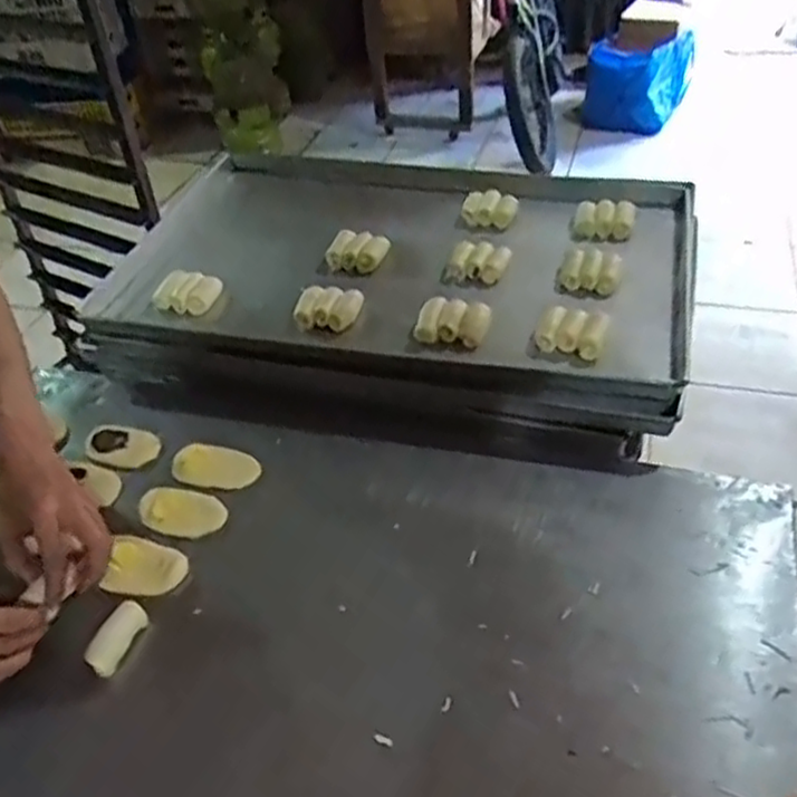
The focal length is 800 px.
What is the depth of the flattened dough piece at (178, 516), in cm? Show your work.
Edge pixels: (138, 506), (226, 520)
Real span ~ 8.9 cm
Span in the image = sqrt((226 - 138)**2 + (520 - 506)**2) = 89 px
Depth = focal length * real span / span in the image = 800 * 8.9 / 89 = 80.0 cm
